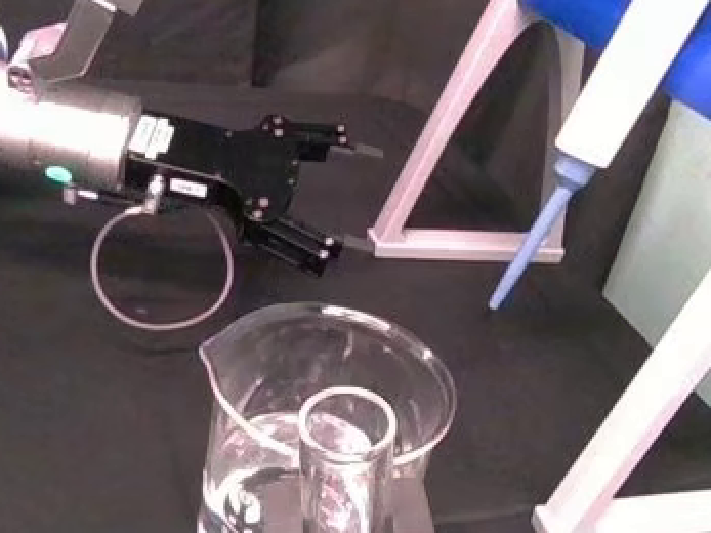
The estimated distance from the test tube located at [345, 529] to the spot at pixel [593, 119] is 0.324 m.
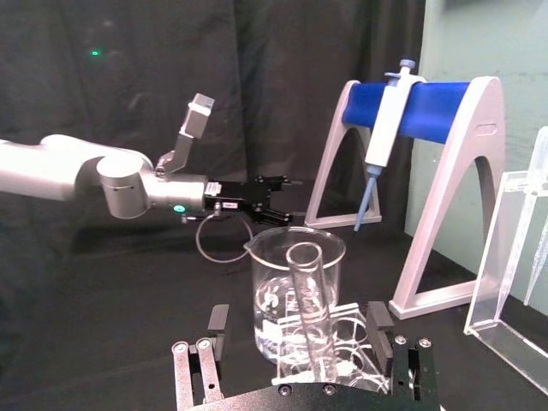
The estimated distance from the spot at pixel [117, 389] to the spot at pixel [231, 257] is 0.263 m.
